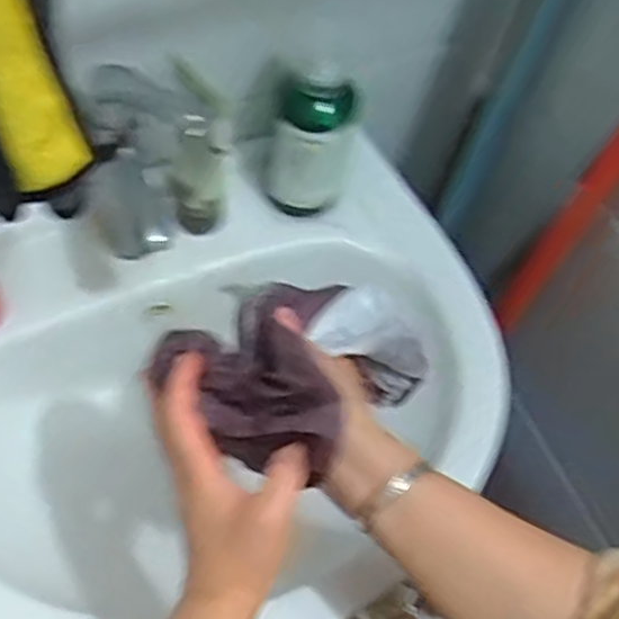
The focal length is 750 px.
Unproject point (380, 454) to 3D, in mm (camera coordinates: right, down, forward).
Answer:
(44, 93, 479)

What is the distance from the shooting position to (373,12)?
729 millimetres

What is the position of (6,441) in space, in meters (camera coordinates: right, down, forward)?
(-0.290, 0.126, 0.681)

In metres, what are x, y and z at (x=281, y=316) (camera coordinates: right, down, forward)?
(-0.021, 0.007, 0.543)

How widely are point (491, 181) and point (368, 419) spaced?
39.5 centimetres

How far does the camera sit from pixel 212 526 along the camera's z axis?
43.0 cm

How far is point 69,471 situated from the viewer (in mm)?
705

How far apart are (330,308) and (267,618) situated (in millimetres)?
241

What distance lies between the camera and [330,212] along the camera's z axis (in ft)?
2.54

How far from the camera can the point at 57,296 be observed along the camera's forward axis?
2.295ft

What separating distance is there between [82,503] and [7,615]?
0.585ft

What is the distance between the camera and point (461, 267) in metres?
0.73

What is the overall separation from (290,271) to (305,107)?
160mm

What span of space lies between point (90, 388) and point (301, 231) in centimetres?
26.3

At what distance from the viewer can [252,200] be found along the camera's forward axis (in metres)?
0.76

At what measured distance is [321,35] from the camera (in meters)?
0.75

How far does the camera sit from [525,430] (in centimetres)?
92.5

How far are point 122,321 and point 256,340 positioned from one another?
0.25m
